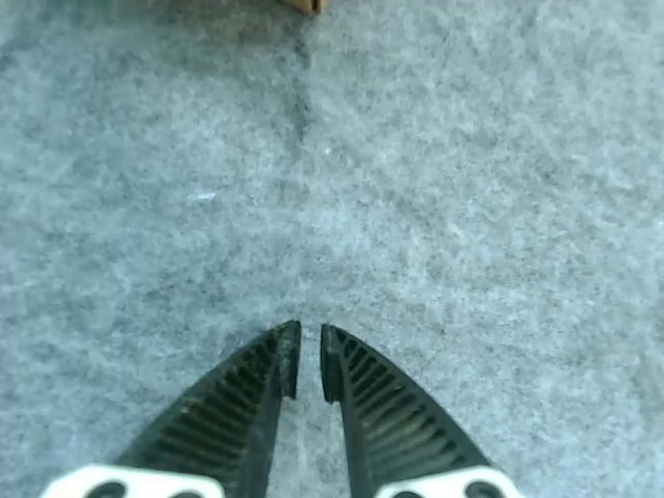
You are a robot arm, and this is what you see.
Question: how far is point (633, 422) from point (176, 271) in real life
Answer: ~13.9 centimetres

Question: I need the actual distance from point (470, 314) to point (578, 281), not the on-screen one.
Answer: ~3.5 centimetres

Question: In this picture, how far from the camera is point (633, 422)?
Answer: ~13.8 centimetres

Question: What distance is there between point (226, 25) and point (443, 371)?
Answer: ~12.1 centimetres

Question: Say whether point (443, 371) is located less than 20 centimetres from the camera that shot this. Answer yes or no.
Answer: Yes

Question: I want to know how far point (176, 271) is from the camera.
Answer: ~13.0 centimetres

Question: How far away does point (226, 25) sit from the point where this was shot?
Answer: ~14.1 centimetres

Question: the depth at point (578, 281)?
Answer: ~14.2 centimetres

